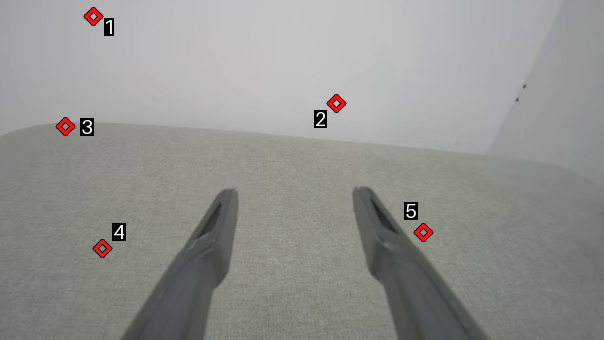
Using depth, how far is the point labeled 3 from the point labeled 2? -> About 51.1 centimeters, straight-line.
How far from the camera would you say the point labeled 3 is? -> About 43.4 centimeters from the camera.
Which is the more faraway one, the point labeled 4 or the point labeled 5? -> Farther: the point labeled 5
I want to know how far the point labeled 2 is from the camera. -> 66.5 centimeters or so.
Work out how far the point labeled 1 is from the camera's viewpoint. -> Around 49.3 centimeters.
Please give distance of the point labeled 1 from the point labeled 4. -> That's roughly 47.2 centimeters.
